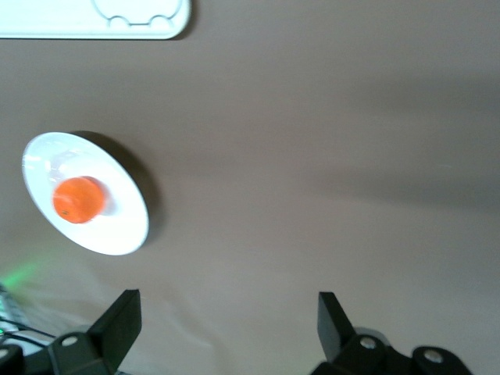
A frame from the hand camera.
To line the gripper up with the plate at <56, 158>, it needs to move 0.29 metres to the left.
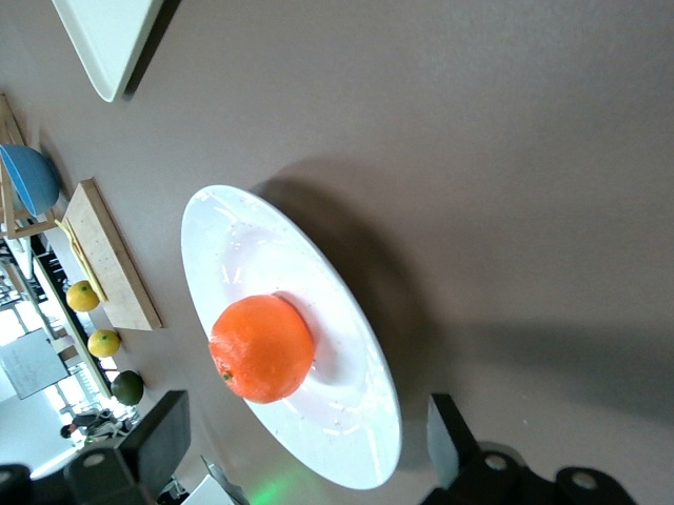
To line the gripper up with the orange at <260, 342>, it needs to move 0.04 metres to the left.
